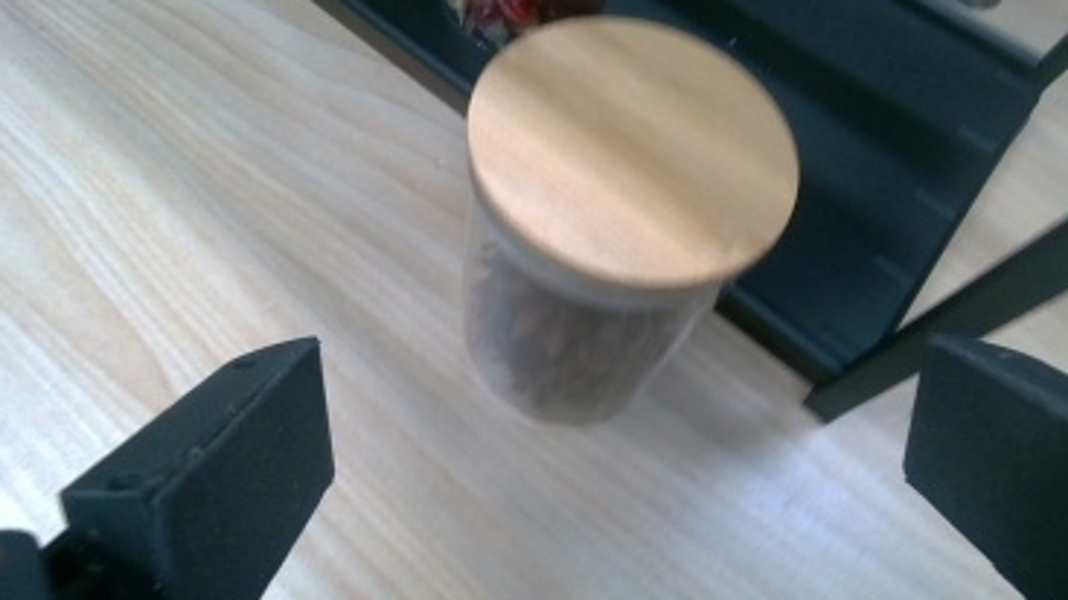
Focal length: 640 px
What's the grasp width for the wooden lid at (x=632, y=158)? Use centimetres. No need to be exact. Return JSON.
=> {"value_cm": 7}
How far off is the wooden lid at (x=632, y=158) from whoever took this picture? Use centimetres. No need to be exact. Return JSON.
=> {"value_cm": 12}
